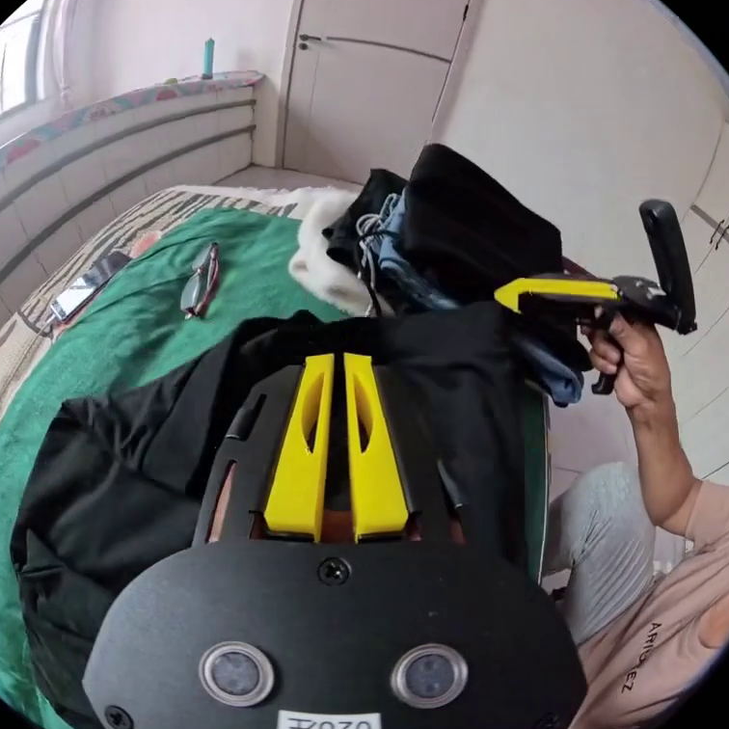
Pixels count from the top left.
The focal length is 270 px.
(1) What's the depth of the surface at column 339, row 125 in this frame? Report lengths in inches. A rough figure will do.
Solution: Roughly 62 inches.
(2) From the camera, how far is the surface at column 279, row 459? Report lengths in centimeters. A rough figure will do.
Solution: Roughly 7 centimeters.
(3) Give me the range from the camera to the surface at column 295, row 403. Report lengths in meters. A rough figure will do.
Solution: Roughly 0.09 meters.
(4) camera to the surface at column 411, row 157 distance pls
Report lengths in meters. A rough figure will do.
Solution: Roughly 1.70 meters.
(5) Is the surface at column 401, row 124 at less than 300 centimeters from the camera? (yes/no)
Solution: Yes.
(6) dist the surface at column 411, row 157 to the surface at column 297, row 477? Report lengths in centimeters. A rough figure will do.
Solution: Roughly 231 centimeters.
